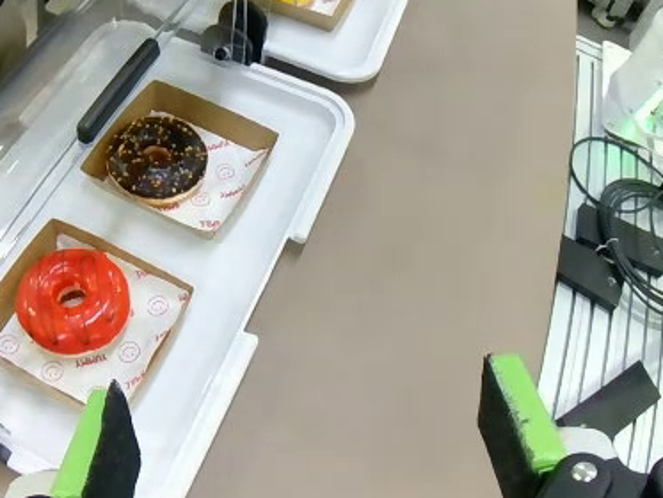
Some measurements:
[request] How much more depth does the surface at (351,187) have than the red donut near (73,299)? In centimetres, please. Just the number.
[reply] 14.1
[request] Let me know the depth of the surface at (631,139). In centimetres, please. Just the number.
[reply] 95.8
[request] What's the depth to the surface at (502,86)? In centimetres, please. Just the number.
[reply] 74.9
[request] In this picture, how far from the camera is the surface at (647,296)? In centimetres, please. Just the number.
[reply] 78.6
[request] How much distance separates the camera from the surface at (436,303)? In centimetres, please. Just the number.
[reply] 58.7
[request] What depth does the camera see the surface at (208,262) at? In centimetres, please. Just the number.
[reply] 54.9
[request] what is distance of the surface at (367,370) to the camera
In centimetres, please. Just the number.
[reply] 54.0
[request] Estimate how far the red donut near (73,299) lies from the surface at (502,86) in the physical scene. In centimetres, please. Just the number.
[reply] 54.6
